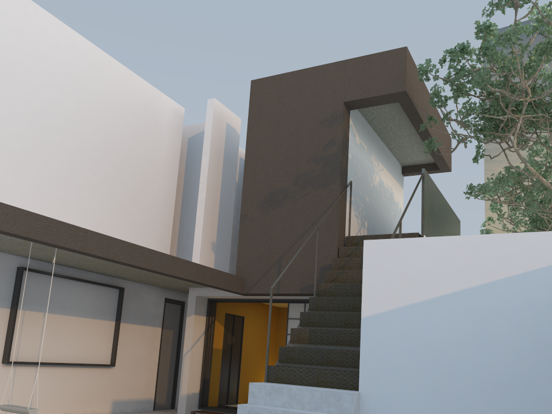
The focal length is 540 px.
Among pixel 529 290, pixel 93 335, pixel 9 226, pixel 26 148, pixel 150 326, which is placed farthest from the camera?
pixel 150 326

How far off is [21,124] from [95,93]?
5.19 ft

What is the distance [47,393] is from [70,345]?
2.39 ft

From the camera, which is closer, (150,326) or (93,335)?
(93,335)

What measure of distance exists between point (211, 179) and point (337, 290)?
156 inches

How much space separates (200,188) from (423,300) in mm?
5719

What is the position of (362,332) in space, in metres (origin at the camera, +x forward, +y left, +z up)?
(5.24, -0.86, -1.24)

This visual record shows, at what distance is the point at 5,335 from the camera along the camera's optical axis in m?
6.92

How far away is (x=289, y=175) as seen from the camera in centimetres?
870

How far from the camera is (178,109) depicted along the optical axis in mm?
10656

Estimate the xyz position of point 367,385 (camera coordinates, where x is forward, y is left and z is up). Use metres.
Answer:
(5.08, -0.88, -1.72)

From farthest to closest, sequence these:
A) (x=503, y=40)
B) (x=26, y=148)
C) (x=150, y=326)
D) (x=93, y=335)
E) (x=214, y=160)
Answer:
(x=214, y=160)
(x=150, y=326)
(x=93, y=335)
(x=26, y=148)
(x=503, y=40)

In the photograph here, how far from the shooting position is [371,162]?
31.9ft

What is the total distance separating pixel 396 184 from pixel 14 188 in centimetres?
715

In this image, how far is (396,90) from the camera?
822cm

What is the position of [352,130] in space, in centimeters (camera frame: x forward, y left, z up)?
(890, -124, 124)

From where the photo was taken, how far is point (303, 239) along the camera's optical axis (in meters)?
8.25

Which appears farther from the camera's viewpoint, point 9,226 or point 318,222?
point 318,222

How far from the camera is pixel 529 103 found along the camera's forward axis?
23.7ft

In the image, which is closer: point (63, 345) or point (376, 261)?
point (376, 261)

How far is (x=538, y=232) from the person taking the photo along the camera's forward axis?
4.77 meters

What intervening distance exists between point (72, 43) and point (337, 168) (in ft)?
14.8

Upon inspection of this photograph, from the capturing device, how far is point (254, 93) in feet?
31.2
